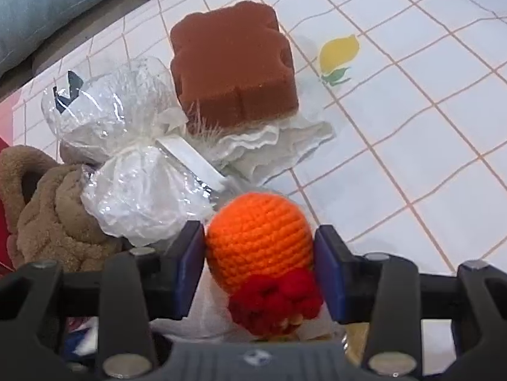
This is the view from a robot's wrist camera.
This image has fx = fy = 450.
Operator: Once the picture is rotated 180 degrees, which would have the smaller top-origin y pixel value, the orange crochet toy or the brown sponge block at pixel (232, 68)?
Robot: the orange crochet toy
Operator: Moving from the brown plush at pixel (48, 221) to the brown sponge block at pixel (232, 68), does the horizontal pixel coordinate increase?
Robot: yes
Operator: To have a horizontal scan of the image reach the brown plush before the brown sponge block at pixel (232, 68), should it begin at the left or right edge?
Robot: left
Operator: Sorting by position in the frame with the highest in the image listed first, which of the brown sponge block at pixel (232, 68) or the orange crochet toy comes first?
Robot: the brown sponge block
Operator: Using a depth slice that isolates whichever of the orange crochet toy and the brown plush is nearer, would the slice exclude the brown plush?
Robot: yes
